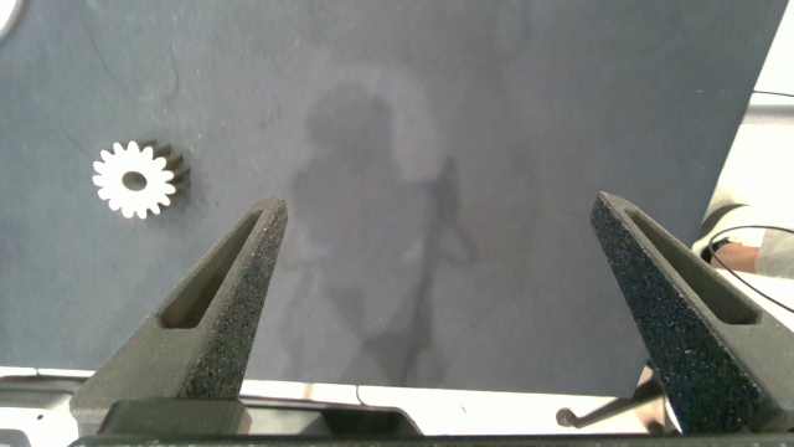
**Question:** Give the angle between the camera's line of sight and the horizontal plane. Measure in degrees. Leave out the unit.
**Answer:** 71

